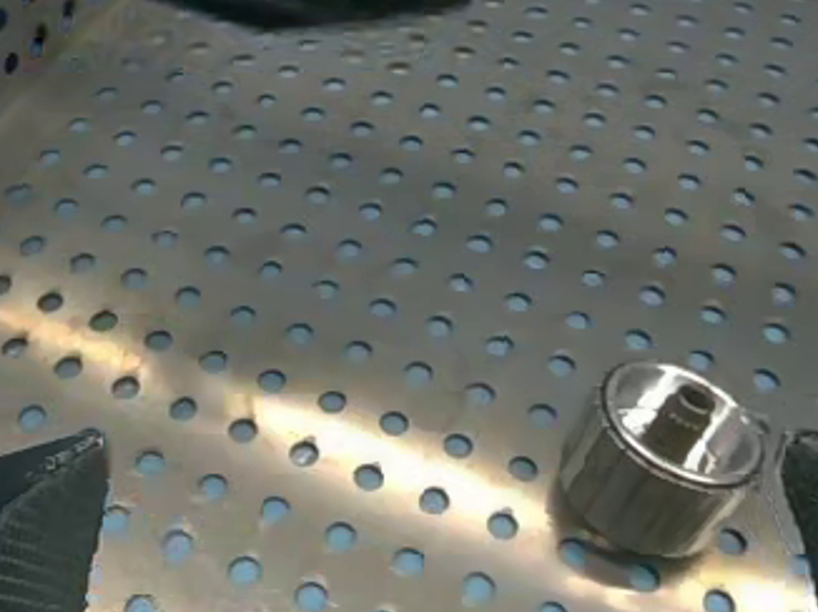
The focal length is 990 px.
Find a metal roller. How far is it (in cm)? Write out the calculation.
Pixel: (663, 452)
Opposite edges: (603, 538), (711, 384)
Apparent size = sqrt((711 - 603)**2 + (538 - 384)**2) = 188 px
Physical size ~ 4.0 cm
Depth = focal length * physical size / apparent size = 990 * 4.0 / 188 = 21.1 cm
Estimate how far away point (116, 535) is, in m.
0.21
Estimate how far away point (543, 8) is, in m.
0.34
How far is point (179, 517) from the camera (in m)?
0.22
